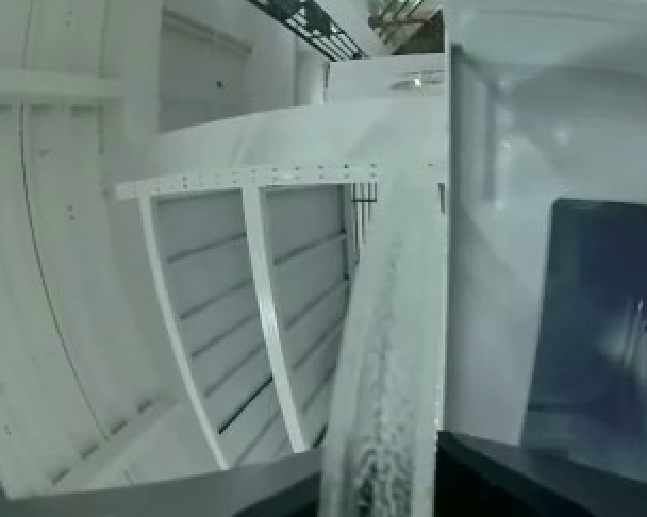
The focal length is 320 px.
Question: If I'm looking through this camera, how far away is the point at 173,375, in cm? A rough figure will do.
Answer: 224

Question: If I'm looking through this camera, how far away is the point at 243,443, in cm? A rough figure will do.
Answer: 140

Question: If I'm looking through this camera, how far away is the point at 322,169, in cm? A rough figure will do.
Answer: 71

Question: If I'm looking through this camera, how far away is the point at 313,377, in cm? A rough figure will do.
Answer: 116

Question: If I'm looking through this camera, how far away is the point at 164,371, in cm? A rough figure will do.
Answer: 220

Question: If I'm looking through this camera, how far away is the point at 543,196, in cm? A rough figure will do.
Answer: 8

